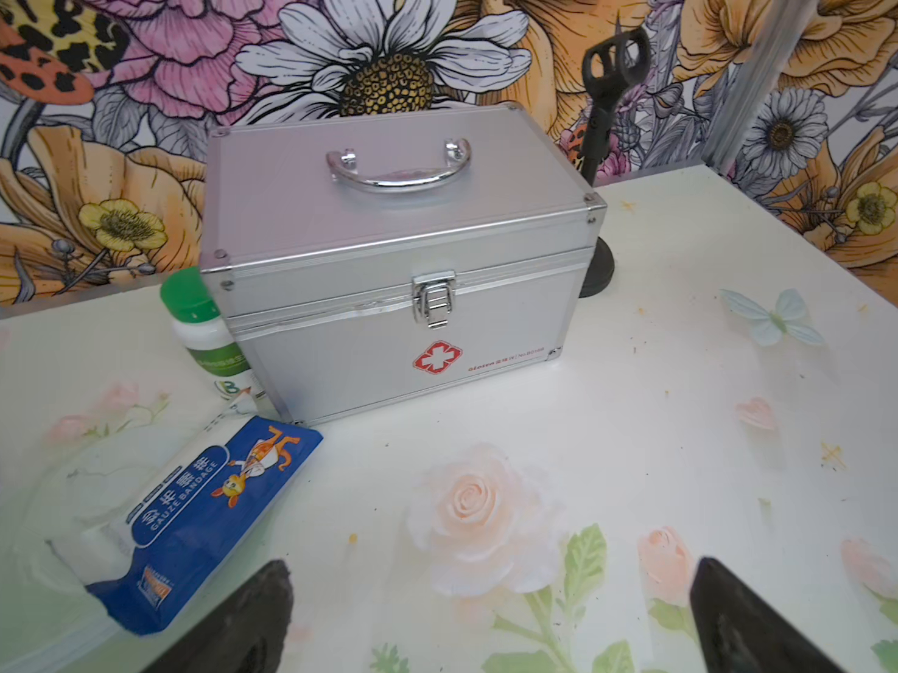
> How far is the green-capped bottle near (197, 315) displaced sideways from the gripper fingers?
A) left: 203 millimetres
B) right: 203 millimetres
A
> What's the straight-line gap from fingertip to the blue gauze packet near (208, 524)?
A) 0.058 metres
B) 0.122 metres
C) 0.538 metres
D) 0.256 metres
D
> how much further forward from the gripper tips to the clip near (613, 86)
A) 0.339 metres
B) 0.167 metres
A
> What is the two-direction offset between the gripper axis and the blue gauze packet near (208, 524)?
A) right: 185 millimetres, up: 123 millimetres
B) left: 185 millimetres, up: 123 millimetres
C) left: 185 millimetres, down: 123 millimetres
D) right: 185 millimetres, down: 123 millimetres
C
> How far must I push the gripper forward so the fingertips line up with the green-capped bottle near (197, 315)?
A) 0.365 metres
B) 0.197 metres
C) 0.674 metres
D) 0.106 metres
B
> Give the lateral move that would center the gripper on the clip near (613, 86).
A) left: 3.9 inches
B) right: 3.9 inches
B
